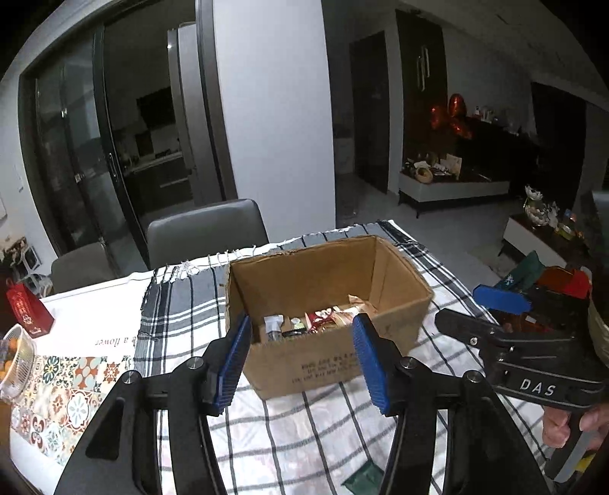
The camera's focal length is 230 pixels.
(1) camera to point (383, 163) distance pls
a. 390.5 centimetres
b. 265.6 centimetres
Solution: b. 265.6 centimetres
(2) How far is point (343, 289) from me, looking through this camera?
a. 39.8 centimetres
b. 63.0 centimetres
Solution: a. 39.8 centimetres
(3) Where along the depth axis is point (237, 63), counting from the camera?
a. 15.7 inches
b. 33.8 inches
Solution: b. 33.8 inches
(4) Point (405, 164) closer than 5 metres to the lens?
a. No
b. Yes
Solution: b. Yes
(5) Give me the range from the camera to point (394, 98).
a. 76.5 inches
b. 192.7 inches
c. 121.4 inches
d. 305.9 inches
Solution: a. 76.5 inches
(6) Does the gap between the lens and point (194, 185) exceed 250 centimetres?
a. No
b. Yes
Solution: a. No
